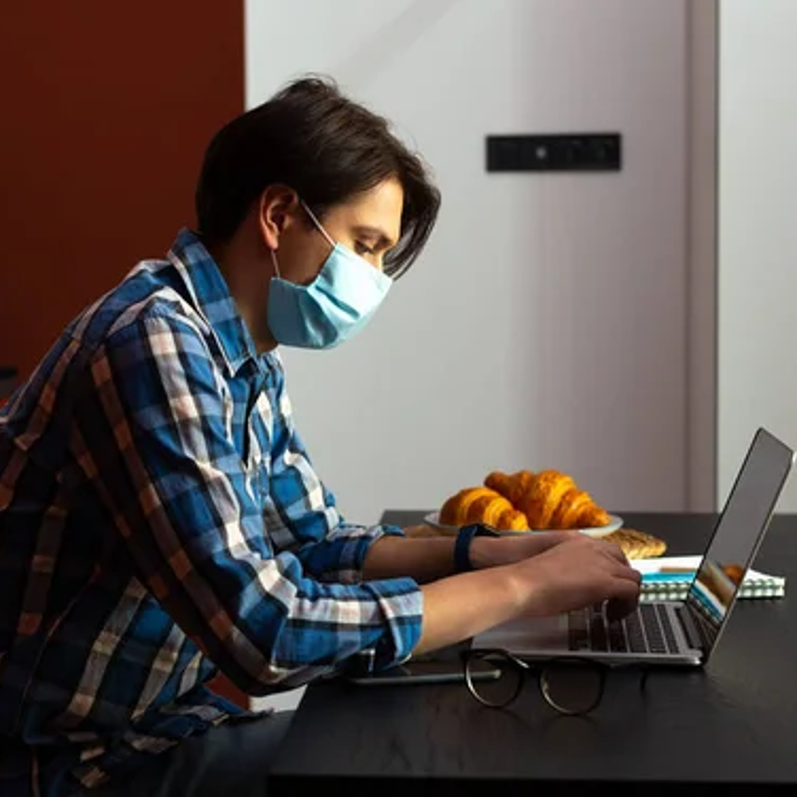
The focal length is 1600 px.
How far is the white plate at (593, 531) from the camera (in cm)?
191.8
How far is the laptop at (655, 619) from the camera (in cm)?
152.2
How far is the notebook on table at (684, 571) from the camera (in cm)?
172.9
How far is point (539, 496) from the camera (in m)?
1.93
